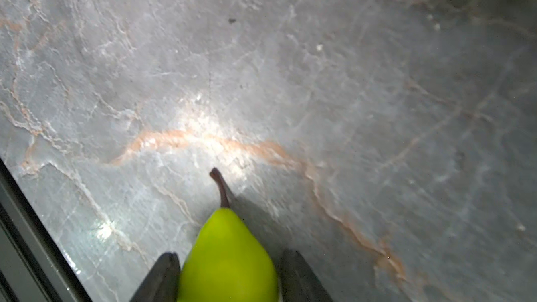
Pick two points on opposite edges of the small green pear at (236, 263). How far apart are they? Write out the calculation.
Physical span ≈ 2.8 cm
Edge pixels: (191, 250), (276, 275)
Span in the image = √((276 - 191)² + (275 - 250)²) = 89 px
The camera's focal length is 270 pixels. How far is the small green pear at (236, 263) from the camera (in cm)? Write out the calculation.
Depth = focal length × physical span / span in the image = 270 × 2.8 / 89 = 8.5 cm
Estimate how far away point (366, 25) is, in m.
0.083
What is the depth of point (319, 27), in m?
0.087
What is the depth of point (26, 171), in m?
0.140
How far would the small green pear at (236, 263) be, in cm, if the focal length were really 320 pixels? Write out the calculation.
Depth = focal length × physical span / span in the image = 320 × 2.8 / 89 = 10.1 cm
